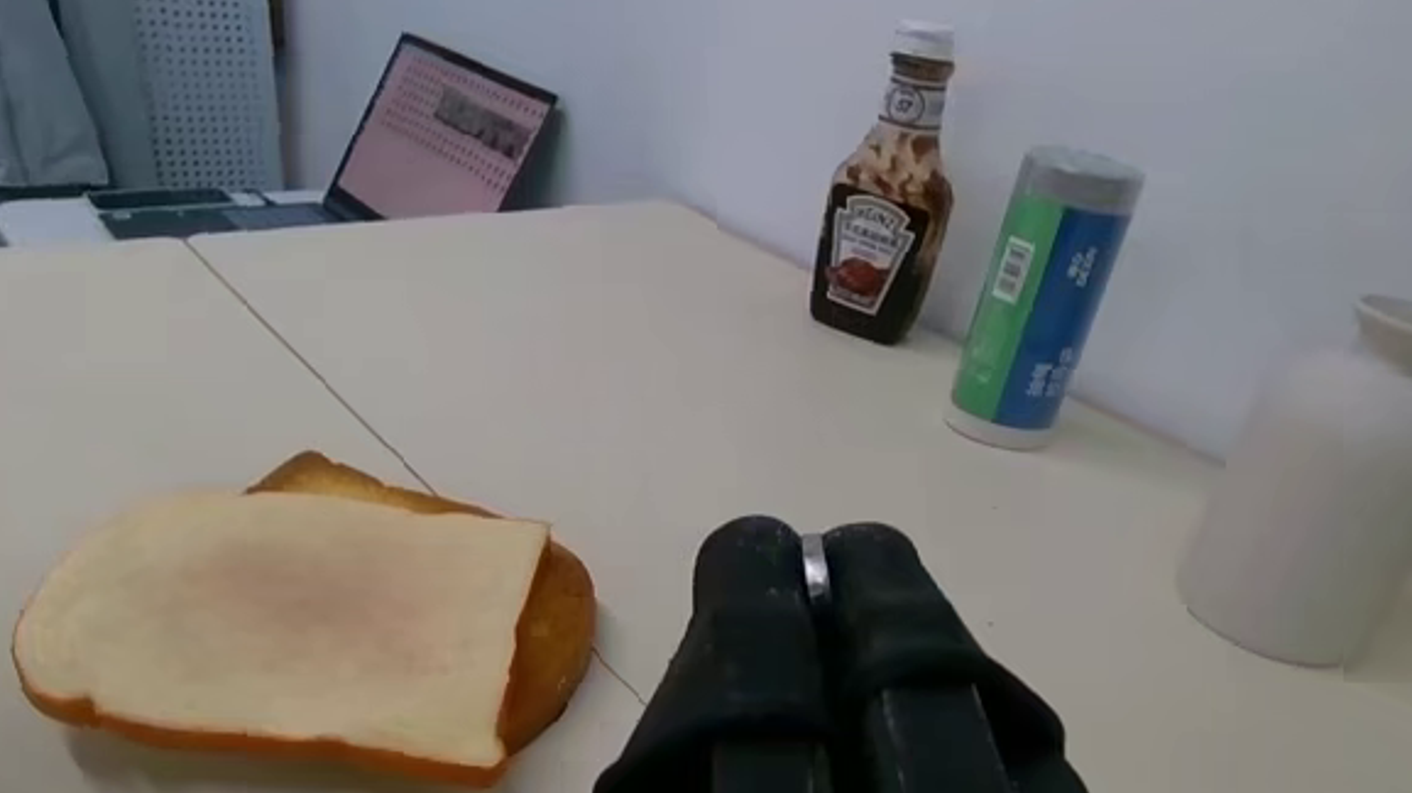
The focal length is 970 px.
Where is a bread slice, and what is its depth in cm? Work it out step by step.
Pixel: (148, 640)
Opposite edges: (53, 575), (589, 645)
Span in the image = √((589 - 53)² + (645 - 575)²) = 541 px
Physical span ≈ 15.3 cm
Depth = focal length × physical span / span in the image = 970 × 15.3 / 541 = 27.4 cm
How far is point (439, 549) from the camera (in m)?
0.310
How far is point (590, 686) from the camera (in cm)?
31.1
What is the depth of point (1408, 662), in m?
0.406
